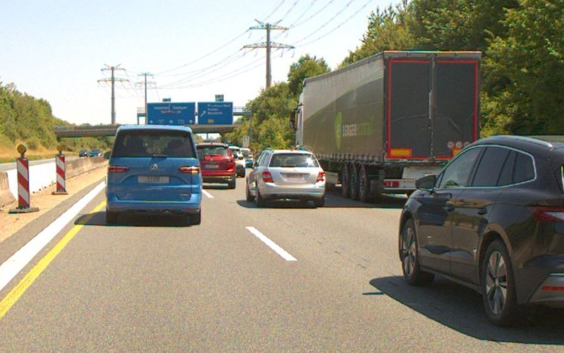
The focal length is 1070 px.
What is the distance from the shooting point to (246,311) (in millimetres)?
9892

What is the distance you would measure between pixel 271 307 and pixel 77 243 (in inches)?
263

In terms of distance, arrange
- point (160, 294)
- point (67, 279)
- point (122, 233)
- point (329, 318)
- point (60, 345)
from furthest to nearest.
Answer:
1. point (122, 233)
2. point (67, 279)
3. point (160, 294)
4. point (329, 318)
5. point (60, 345)

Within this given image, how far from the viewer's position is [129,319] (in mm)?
9370

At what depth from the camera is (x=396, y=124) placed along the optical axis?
27.7 metres

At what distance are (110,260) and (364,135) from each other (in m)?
17.3

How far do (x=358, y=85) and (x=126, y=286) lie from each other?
66.7 ft

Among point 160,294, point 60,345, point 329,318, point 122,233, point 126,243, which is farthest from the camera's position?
point 122,233

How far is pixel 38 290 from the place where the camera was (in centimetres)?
1106

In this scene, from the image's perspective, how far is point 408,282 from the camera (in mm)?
12234

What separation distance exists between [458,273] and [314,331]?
2.22 metres

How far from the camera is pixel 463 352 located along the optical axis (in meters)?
8.16

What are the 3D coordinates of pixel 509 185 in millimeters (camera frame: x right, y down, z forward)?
(2041, 72, 9841)

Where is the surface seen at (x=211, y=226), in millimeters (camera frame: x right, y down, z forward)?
(-1333, 900, 20269)

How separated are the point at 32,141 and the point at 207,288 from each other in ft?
44.9

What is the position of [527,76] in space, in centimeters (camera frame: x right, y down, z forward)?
(939, -367, 4185)

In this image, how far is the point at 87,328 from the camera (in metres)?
8.86

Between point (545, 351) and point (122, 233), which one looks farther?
point (122, 233)

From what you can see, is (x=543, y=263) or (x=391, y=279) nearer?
(x=543, y=263)

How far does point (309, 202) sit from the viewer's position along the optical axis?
1138 inches

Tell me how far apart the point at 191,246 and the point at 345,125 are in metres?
17.6

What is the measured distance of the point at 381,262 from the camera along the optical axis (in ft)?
46.7

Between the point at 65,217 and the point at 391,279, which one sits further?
the point at 65,217
